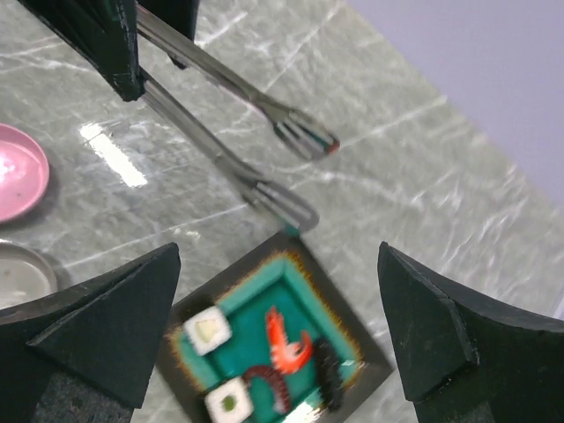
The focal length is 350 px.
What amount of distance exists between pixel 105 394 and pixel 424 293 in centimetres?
9.0

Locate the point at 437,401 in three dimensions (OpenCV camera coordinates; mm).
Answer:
(38, 49, 88)

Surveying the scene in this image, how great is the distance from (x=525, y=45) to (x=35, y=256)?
650 millimetres

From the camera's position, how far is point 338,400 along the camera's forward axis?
0.371 m

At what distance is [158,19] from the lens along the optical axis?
23.8 cm

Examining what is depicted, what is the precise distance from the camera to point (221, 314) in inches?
14.18

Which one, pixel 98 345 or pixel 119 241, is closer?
pixel 98 345

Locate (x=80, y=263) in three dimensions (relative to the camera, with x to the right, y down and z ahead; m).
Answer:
(-0.228, 0.059, 0.376)

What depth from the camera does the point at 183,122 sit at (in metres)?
0.222

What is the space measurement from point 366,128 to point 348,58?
0.126m

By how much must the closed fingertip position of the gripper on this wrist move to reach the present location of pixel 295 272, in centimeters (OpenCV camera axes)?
(1.4, 5.7, 26.5)

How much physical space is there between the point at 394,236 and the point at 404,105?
22.3 centimetres

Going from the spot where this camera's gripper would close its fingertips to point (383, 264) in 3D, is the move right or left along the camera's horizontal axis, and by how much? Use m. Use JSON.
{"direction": "right", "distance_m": 0.043}

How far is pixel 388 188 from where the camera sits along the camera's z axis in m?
0.500

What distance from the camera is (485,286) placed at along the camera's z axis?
1.612 feet

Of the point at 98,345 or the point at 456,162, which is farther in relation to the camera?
the point at 456,162

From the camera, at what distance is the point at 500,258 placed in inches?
20.14

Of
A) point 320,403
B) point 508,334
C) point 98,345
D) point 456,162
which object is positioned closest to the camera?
point 508,334

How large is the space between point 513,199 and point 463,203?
0.097 m

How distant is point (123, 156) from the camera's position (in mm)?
422

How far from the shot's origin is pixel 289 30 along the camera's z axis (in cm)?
54.3

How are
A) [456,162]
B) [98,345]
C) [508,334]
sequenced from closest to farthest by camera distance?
[508,334], [98,345], [456,162]

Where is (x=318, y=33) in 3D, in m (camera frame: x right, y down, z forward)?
(0.049, -0.284, 0.556)

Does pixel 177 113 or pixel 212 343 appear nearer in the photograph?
pixel 177 113

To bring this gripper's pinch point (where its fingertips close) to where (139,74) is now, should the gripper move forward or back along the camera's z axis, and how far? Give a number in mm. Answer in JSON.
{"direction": "forward", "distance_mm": 58}

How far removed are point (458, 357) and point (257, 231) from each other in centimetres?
36.6

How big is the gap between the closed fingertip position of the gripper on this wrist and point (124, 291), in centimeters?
6.5
